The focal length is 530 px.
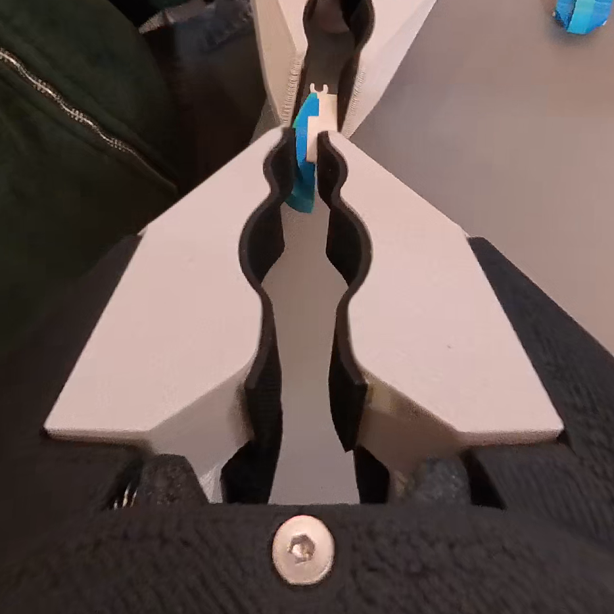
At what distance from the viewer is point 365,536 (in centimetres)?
5.8

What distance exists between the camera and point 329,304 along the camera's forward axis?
0.760 ft

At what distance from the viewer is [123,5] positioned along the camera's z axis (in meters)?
0.328

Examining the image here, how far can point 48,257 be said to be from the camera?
242 mm

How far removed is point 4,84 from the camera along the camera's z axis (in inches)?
8.45

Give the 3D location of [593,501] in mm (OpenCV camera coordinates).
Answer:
(31, 20, 64)

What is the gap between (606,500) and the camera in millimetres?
64

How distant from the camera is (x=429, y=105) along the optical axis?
24.4cm

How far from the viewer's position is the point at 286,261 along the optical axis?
0.785 ft

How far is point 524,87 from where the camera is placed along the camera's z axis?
237 mm

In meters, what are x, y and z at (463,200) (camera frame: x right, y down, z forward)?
(0.070, -0.049, 0.231)
